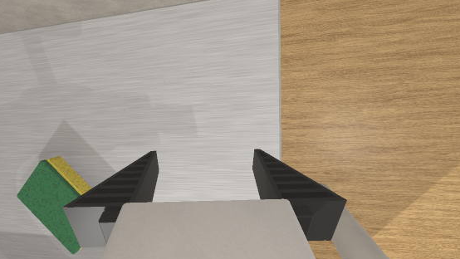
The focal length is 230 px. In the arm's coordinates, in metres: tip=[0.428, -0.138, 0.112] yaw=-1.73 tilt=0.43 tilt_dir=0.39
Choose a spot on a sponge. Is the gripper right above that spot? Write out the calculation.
Sponge: pixel (52, 195)
Where the gripper would land: (224, 141)
Gap right in the image ≈ -0.185 m
Gap up in the image ≈ -0.058 m
Image right, in the arm's axes = (cos(yaw), sin(yaw)) = (cos(-1.73), sin(-1.73)) = (-0.159, -0.987)
Image up, in the arm's axes = (-sin(yaw), cos(yaw)) = (0.987, -0.159)
Move = gap right × image right + gap up × image up = -0.185 × (-0.159, -0.987) + (-0.058) × (0.987, -0.159) = (-0.028, 0.192) m
New position = tip + move = (0.428, -0.138) + (-0.028, 0.192) = (0.400, 0.054) m
Length of the move = √((-0.028)² + 0.192²) = 0.194 m
Lined up (within 0.02 m)? 0.194 ≥ 0.02, so no
